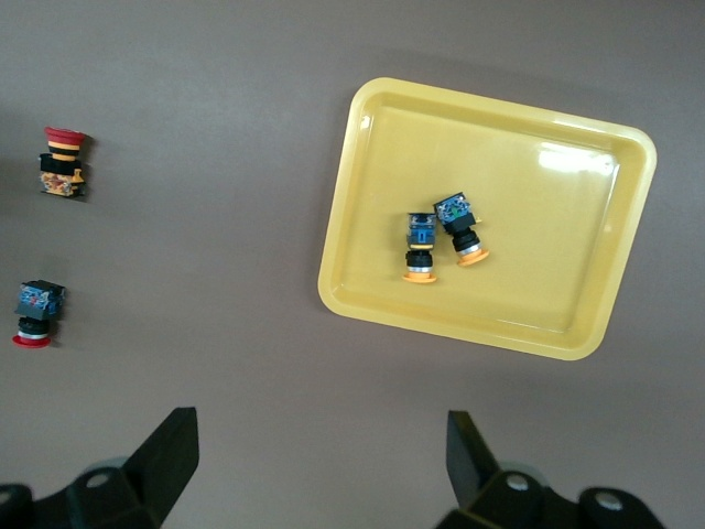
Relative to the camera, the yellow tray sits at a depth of 48.5 cm.
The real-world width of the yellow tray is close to 33.2 cm.
